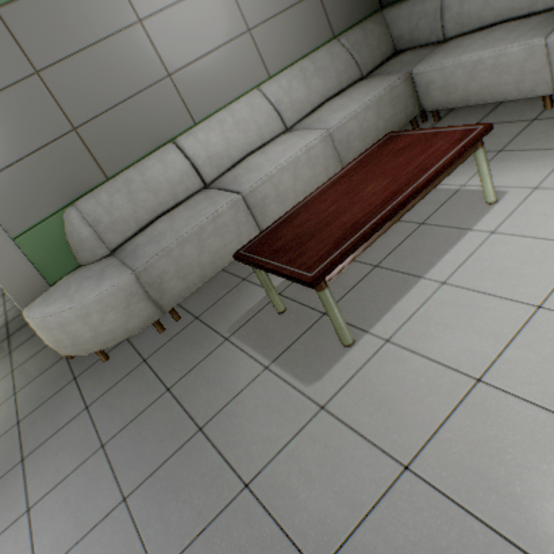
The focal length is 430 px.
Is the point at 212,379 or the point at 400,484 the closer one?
the point at 400,484

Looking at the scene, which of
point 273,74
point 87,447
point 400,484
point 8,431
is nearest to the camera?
point 400,484

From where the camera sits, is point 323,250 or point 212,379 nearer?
point 323,250

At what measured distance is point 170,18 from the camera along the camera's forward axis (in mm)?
3698

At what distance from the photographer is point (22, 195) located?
11.0ft

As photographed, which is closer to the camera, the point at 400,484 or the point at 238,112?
the point at 400,484

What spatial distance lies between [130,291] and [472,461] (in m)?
2.38

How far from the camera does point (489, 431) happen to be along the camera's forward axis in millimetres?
1773

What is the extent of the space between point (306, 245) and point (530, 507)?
145 cm

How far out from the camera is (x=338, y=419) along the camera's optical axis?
2095 millimetres

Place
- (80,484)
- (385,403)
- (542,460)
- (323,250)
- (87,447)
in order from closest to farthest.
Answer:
(542,460) → (385,403) → (323,250) → (80,484) → (87,447)

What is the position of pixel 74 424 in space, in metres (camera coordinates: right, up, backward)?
(-1.39, -1.00, -2.93)

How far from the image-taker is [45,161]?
3385mm

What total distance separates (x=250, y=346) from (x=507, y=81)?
308 centimetres

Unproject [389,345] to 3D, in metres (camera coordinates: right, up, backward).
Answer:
(0.57, -0.34, -2.33)

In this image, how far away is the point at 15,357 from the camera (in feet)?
14.1

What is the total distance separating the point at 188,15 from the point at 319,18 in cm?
156

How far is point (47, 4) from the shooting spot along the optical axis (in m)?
3.14

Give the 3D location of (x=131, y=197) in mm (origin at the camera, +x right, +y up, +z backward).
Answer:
(-1273, 696, -3632)

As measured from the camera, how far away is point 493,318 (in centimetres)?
220

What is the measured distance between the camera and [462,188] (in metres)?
3.25

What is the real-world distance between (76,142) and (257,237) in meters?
1.94

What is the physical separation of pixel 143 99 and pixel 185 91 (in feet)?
1.38
